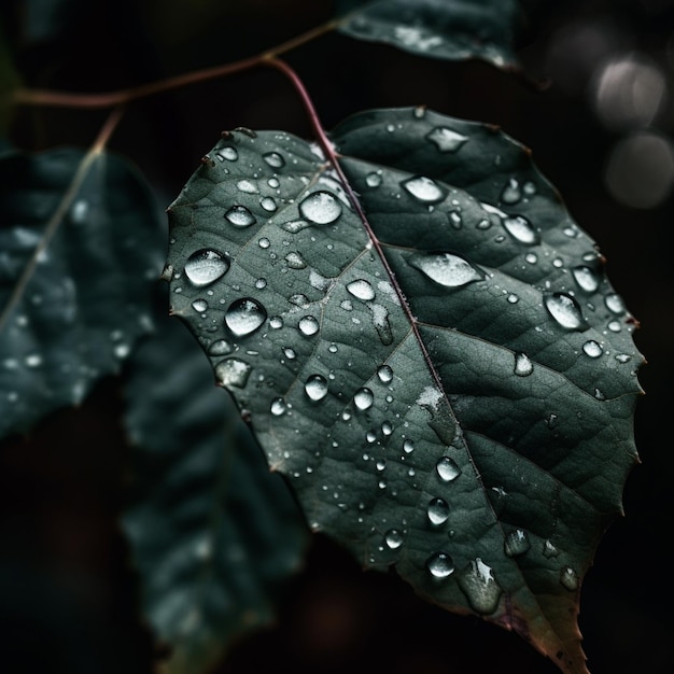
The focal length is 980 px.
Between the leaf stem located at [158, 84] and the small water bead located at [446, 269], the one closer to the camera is the small water bead.
